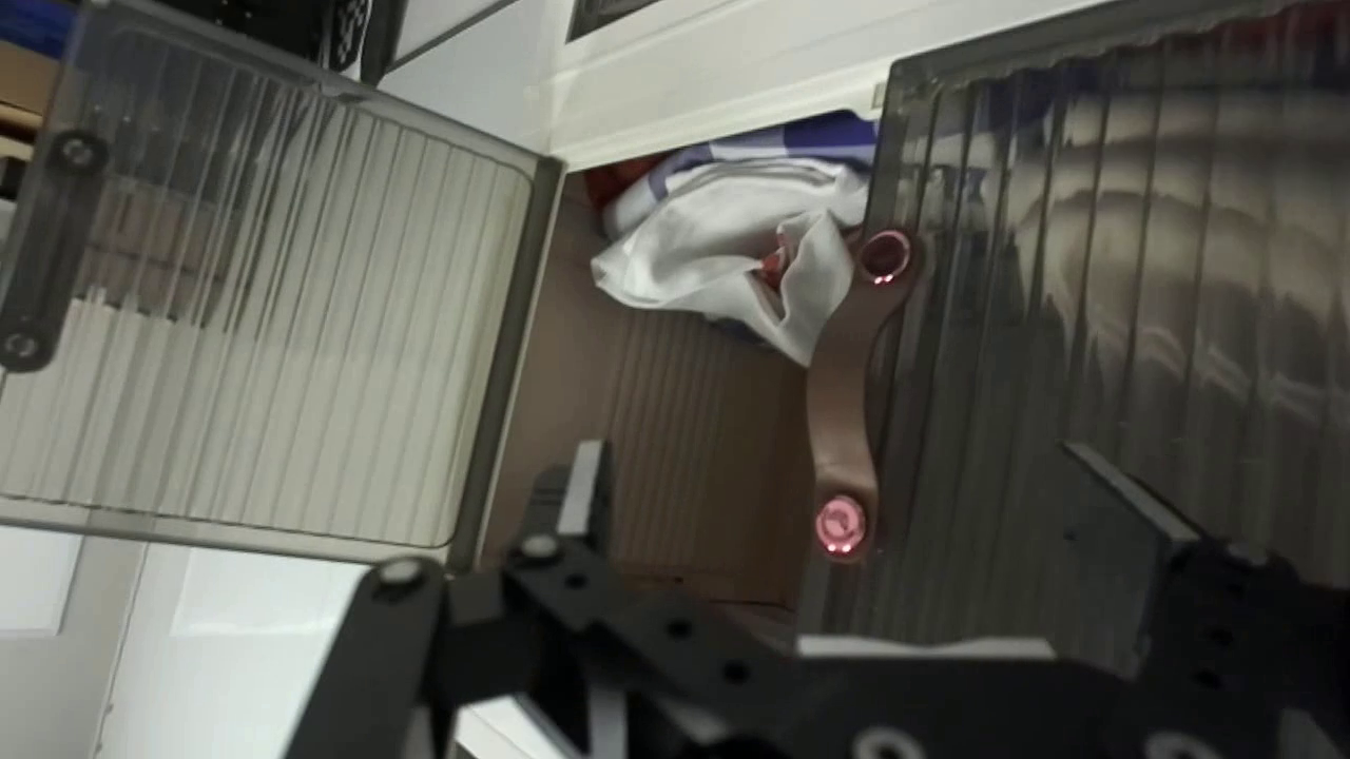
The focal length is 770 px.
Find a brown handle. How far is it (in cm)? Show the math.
Location: (888, 256)
Edges: (823, 549), (880, 233)
Span in pixels = sqrt((880 - 823)^2 + (549 - 233)^2) = 321 px
Actual span ≈ 9.3 cm
Depth = focal length * actual span / span in pixels = 770 * 9.3 / 321 = 22.3 cm
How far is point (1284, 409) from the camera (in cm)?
16.5
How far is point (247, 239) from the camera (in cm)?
32.8
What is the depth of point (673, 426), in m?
0.50
